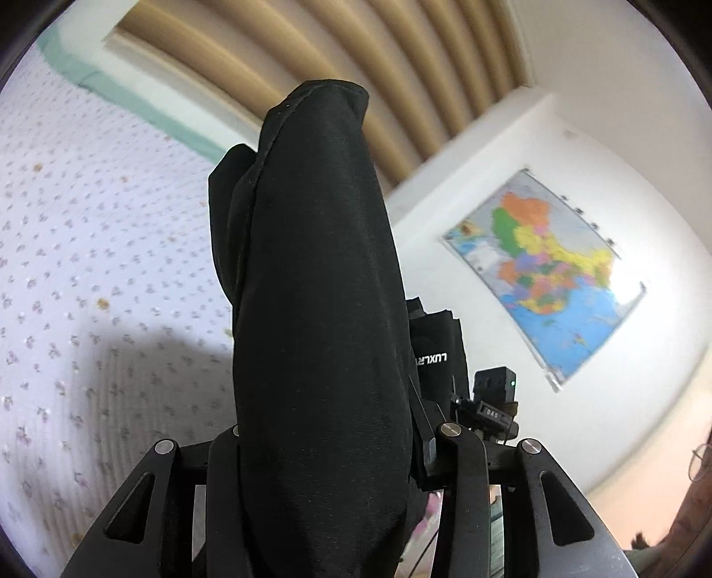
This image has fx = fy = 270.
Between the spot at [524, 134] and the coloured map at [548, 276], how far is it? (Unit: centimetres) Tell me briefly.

It's about 82.0 cm.

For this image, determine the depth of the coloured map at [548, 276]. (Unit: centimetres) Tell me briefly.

The coloured map at [548, 276] sits about 101.0 cm away.

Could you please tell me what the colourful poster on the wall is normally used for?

It is a map, which is normally used for looking up places and seeing where regions lie.

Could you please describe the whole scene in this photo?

The camera looks past two black gripper fingers at a dark fabric item standing up in the middle of the view. To the left is a pale surface with a small repeated pattern, and beige ridged material runs across the top. A colourful map hangs on a white wall to the right, and another device with a small green light is visible nearby.

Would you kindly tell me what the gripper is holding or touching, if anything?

The gripper appears to be holding a piece of black fabric between its fingers.

